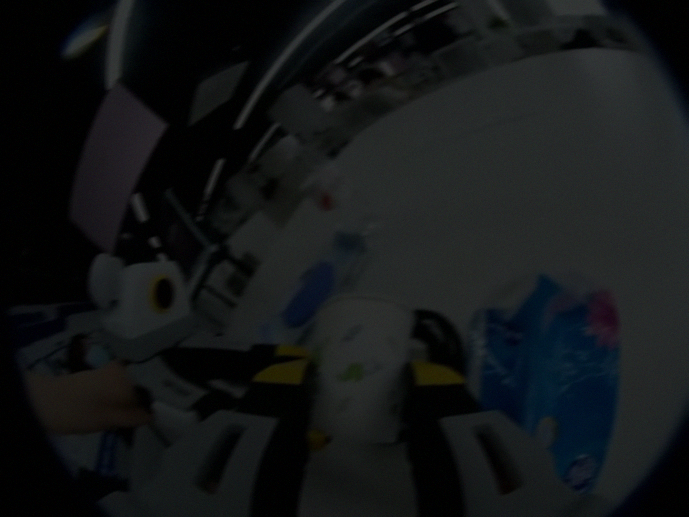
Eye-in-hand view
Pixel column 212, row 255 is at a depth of 22.8 inches.
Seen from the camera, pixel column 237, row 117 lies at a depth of 147.0 inches.
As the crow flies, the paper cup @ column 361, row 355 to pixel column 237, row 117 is 216.4 inches.
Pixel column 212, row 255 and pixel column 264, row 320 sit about 13.3 inches from each other.
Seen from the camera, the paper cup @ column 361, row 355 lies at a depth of 4.5 inches.
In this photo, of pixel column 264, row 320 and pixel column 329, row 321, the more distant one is pixel column 264, row 320.
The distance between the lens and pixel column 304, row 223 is 23.3 inches.
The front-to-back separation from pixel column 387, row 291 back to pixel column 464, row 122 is 4.8 inches.
